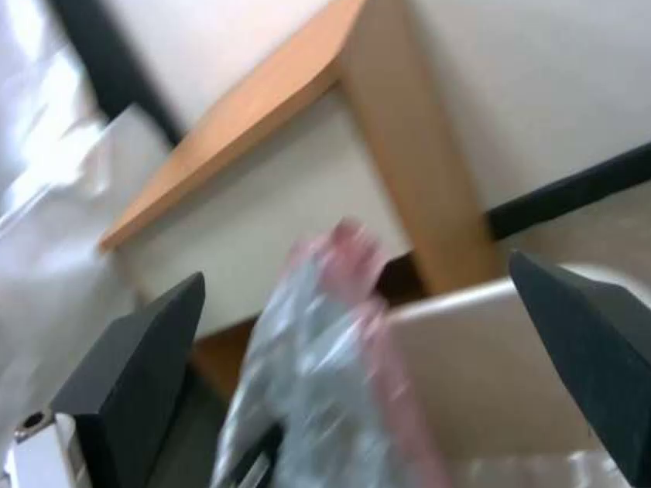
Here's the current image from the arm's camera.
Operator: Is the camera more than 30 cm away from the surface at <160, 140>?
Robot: Yes
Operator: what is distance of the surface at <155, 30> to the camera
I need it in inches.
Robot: 27.3 in
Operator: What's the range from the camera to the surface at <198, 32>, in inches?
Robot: 26.6 in
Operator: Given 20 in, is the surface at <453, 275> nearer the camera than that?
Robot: Yes
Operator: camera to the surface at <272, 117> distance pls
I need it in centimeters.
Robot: 31.4 cm
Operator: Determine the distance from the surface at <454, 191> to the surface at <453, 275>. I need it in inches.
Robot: 5.5 in
